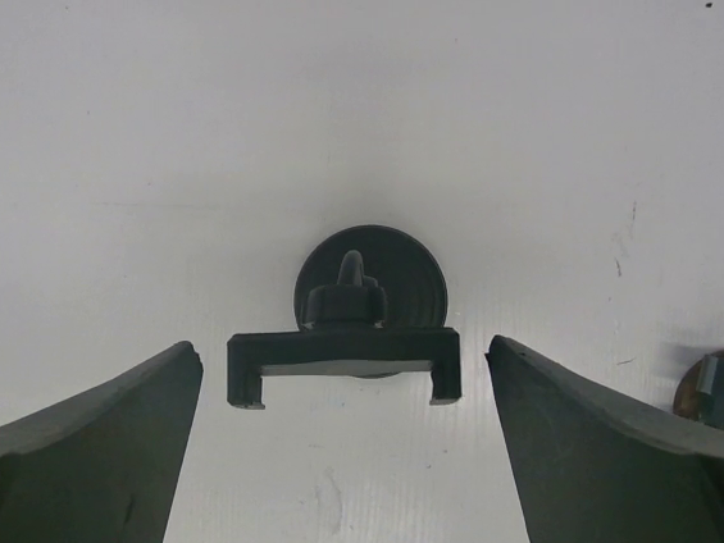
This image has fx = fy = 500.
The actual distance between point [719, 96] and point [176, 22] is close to 420 millimeters.
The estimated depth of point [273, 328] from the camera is 378 millimeters.
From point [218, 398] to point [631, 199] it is 343 millimeters.
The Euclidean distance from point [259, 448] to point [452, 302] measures 183 millimeters.
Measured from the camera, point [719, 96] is 378 millimeters away.
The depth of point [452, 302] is 374 millimeters.
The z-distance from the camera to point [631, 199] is 374 millimeters.
